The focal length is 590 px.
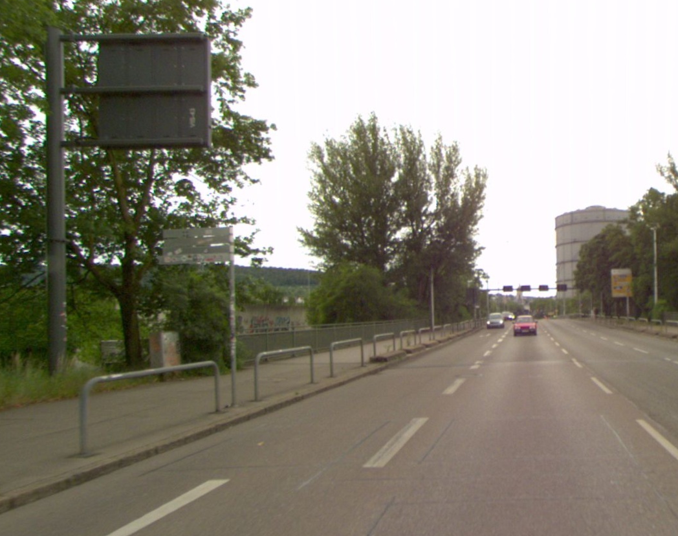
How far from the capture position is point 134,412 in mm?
12203

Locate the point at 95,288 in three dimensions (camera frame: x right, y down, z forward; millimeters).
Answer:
(-7463, 791, 22835)

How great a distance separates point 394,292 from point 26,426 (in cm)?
4230

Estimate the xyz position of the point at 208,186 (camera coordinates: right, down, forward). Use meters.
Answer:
(-3.98, -2.70, 22.84)

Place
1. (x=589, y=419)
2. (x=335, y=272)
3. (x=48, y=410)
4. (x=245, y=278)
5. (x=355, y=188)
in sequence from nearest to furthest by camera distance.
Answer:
(x=589, y=419)
(x=48, y=410)
(x=245, y=278)
(x=335, y=272)
(x=355, y=188)

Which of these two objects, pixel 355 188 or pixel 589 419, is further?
pixel 355 188

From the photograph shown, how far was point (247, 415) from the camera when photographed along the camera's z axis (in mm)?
10988

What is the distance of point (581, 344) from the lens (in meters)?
25.3

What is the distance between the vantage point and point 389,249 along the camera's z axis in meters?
62.3

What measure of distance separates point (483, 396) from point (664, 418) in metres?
4.64

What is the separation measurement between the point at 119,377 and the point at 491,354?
13.3 meters

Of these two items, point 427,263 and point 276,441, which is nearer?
point 276,441

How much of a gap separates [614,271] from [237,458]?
2492 inches

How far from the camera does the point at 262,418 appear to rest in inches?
431

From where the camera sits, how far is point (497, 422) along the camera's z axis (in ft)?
29.1

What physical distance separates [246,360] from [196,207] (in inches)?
255

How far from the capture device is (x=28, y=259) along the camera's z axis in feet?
69.9

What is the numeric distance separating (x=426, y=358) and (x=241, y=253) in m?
8.04

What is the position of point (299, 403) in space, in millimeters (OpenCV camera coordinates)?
(-658, 2765, 12550)

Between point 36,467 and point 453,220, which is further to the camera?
point 453,220

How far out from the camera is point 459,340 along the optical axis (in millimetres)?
37813

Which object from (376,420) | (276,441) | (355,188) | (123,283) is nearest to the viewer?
(276,441)

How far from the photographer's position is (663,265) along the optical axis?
51872mm
